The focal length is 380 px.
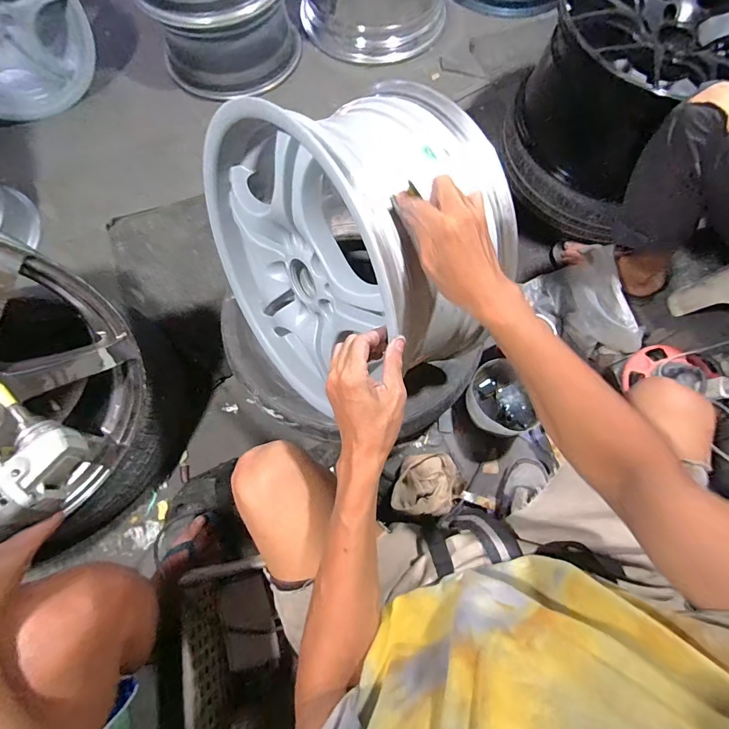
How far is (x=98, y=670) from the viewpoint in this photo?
0.387m

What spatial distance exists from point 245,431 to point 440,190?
680 mm

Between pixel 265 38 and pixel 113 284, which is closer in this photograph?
pixel 113 284

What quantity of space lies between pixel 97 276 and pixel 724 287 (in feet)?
4.805

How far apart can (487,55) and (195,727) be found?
1771mm

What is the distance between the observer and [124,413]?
0.681 metres

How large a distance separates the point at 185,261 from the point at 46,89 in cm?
69.9

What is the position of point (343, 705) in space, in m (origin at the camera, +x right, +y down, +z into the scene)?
(-0.016, 0.270, 0.300)

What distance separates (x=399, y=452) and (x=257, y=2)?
4.077ft

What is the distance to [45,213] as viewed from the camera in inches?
40.78

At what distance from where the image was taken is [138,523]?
0.817m

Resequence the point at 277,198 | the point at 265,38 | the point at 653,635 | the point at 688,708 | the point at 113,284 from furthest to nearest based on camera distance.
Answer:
the point at 265,38 → the point at 113,284 → the point at 277,198 → the point at 653,635 → the point at 688,708

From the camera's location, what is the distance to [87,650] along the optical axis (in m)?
0.374

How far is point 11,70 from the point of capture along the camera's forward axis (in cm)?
104.4

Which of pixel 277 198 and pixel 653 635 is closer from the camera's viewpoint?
pixel 653 635

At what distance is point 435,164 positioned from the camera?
0.467 metres

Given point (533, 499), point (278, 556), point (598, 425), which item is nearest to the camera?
point (598, 425)

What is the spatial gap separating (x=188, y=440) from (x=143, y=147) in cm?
87.3

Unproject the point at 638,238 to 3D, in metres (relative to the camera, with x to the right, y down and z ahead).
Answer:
(0.550, -0.253, 0.761)

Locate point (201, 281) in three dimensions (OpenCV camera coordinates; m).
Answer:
(-0.420, -0.215, 0.978)

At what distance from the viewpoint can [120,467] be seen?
69.7cm

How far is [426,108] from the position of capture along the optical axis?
0.511 metres
